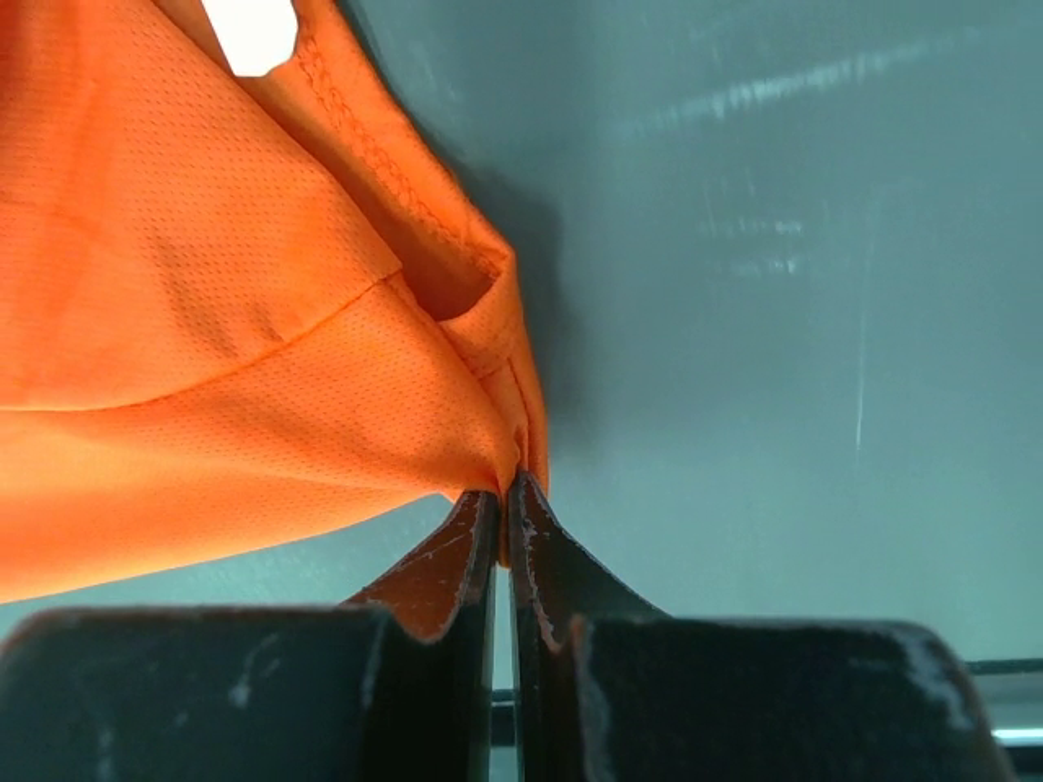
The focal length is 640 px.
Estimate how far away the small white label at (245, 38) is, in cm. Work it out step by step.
Actual size ≈ 1.4 cm
Edges: (217, 38), (295, 38)
Size in the image = 295 − 217 = 78 px
Depth = focal length × actual size / size in the image = 640 × 1.4 / 78 = 11.5 cm
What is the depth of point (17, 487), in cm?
16.6
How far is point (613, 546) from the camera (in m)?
0.182
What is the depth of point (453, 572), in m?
0.087
